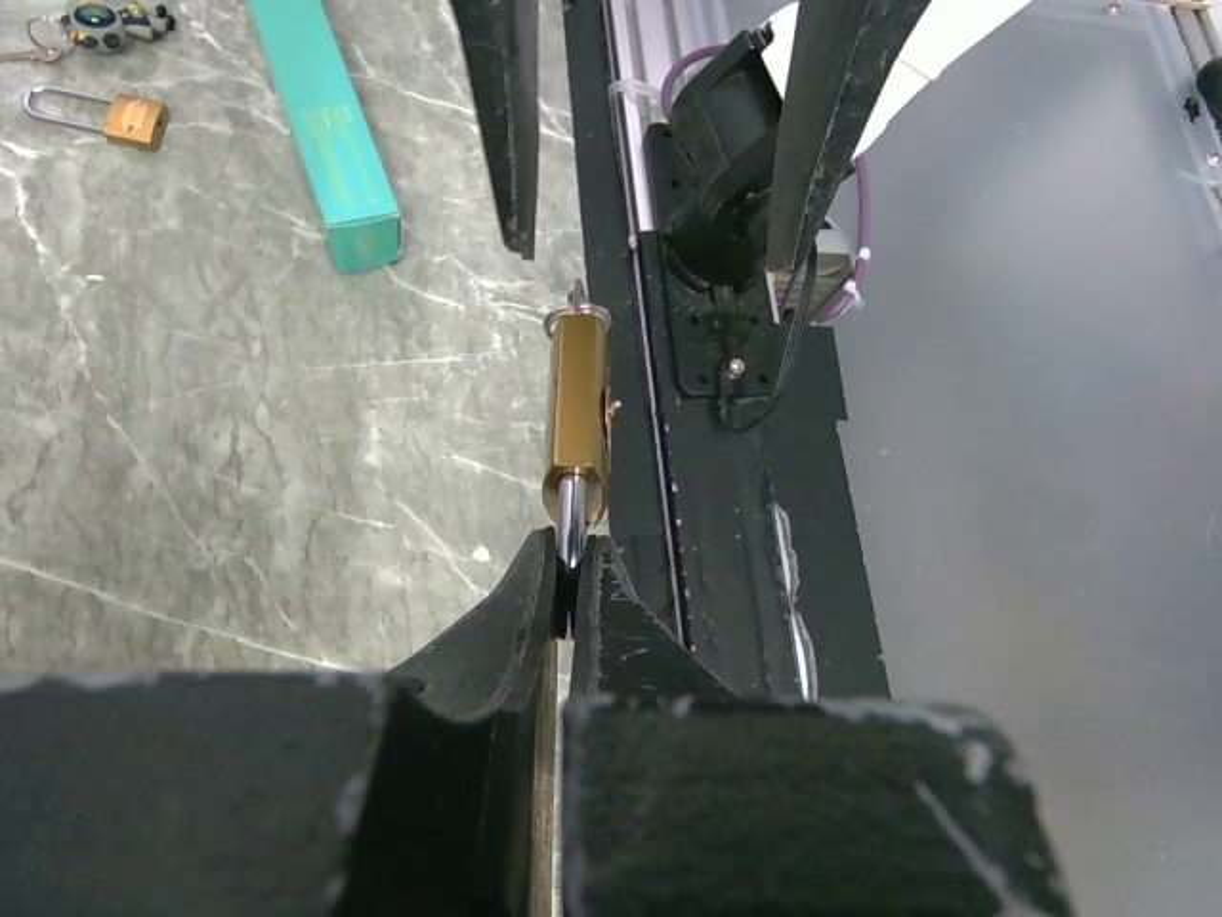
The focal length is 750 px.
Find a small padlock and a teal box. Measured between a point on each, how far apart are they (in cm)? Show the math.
Small padlock: pixel (138, 119), depth ≈ 43.0 cm
Teal box: pixel (346, 170), depth ≈ 40.6 cm
Gap in the image plane ≈ 13.7 cm
Depth gap = 43.0 − 40.6 = 2.4 cm
Distance = √(gap in the image plane² + depth gap²) = √(13.7² + 2.4²) = 13.9 cm
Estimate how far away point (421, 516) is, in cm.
40.8
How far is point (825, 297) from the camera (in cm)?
49.8
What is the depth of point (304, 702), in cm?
3.4
